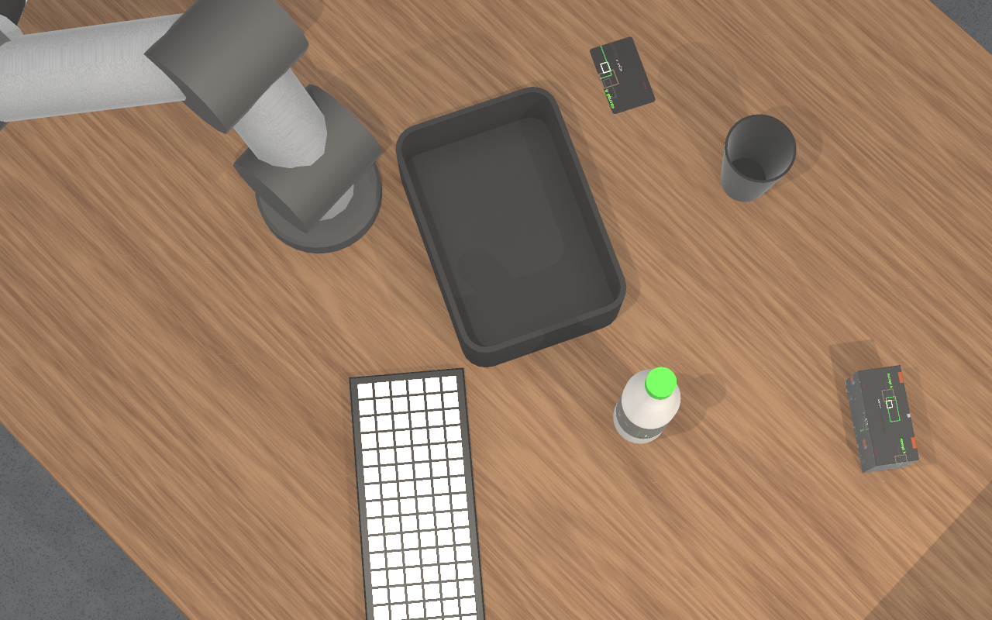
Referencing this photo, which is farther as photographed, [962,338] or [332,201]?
[962,338]

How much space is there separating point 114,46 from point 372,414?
19.60 inches

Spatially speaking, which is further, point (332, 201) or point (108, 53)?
point (332, 201)

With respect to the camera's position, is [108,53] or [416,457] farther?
[416,457]

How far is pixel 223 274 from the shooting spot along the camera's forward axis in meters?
1.834

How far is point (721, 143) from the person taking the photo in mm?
1872

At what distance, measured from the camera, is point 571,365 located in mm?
1814

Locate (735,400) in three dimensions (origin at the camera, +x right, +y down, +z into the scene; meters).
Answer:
(0.272, 0.102, 1.806)

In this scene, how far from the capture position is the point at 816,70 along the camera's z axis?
6.209ft

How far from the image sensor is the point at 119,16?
1.903 metres

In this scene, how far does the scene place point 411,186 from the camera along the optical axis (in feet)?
5.796

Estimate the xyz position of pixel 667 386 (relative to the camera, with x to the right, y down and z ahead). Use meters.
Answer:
(0.170, 0.075, 1.575)

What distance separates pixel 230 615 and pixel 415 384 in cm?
32.4

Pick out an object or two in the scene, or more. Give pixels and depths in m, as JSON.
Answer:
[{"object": "cup", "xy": [756, 156], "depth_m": 1.853}, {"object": "bin", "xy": [510, 226], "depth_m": 1.846}]

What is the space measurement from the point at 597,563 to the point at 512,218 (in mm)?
407

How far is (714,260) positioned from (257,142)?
55.2 cm

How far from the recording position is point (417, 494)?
176.4cm

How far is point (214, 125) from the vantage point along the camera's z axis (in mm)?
1587
